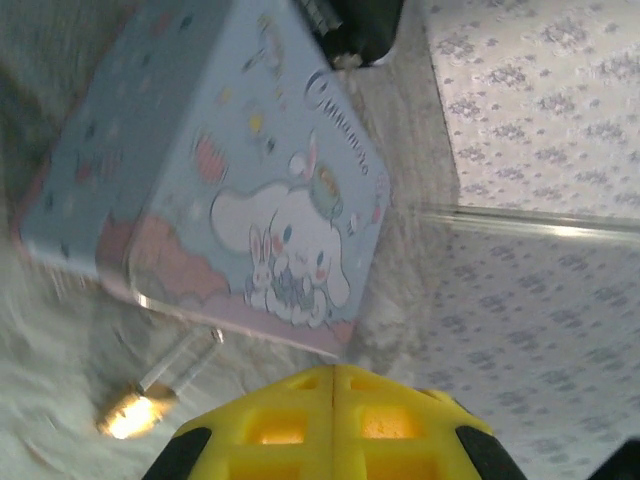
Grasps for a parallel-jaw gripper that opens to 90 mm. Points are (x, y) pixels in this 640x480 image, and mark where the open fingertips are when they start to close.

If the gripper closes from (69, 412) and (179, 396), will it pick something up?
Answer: Yes

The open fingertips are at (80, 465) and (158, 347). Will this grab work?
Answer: No

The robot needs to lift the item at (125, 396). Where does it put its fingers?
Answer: [[74, 385], [173, 411]]

